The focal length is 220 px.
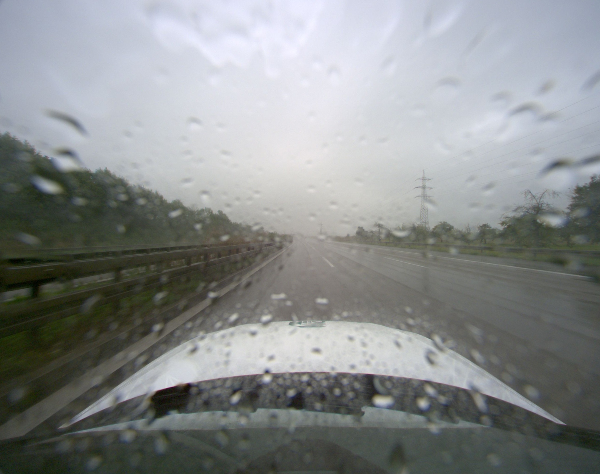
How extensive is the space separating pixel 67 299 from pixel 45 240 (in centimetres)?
3165

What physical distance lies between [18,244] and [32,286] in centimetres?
2943

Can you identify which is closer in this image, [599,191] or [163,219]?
[599,191]

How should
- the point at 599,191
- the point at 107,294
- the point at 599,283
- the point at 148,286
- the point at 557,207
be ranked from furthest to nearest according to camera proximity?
the point at 557,207 > the point at 599,191 > the point at 599,283 > the point at 148,286 > the point at 107,294

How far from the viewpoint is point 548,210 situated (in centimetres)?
2794

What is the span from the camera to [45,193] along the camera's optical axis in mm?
25572

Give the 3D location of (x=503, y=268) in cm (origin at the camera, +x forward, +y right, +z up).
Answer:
(1007, 896, -145)

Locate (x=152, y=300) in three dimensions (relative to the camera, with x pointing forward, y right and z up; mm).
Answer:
(5383, -3636, -1526)

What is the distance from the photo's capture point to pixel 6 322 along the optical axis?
2.48m

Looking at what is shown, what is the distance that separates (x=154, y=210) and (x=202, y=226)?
80.6 feet

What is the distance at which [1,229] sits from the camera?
21276 mm

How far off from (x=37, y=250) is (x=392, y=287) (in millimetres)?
27611

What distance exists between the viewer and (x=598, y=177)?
2159 cm

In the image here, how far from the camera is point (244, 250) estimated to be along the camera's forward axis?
1373 cm

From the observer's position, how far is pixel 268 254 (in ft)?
57.6

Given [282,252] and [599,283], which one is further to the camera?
[282,252]

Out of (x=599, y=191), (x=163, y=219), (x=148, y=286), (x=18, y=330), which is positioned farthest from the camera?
(x=163, y=219)

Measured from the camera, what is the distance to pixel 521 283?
6.82 m

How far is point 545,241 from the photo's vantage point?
28.4 meters

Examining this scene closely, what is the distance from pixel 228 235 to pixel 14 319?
10194 millimetres

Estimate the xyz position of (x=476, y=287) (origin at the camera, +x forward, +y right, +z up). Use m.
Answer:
(6.34, 4.88, -1.45)

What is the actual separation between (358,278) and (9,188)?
1345 inches

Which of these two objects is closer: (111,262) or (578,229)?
(111,262)
